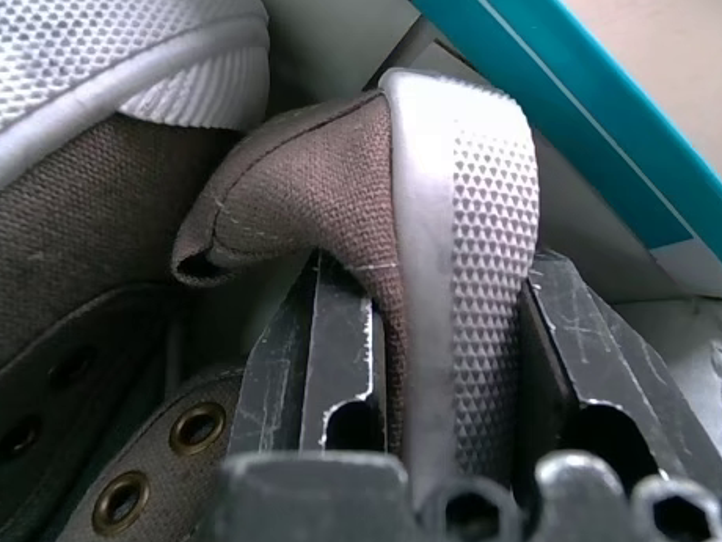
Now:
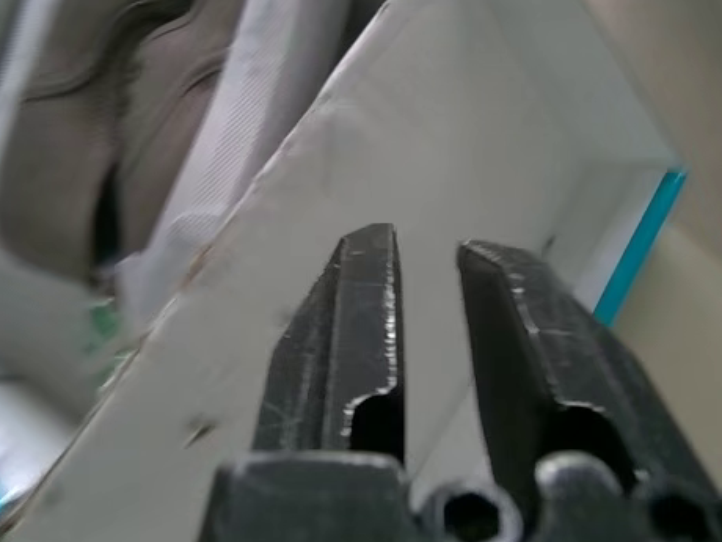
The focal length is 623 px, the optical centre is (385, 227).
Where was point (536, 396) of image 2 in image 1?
on the gripper
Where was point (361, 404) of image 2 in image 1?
on the gripper
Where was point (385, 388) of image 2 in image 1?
on the gripper
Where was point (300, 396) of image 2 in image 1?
on the gripper
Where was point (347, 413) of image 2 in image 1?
on the gripper
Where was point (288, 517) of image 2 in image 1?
on the gripper
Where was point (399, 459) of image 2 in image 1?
on the gripper
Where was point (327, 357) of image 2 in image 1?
on the gripper
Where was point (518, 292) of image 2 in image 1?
on the gripper
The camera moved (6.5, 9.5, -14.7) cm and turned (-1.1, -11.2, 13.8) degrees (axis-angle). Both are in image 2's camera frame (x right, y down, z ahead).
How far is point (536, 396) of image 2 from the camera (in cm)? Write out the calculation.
In image 1: it moves with the camera, so can't triangulate
Depth ≈ 6.6 cm
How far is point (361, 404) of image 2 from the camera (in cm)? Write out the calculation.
In image 1: it moves with the camera, so can't triangulate
Depth ≈ 6.3 cm
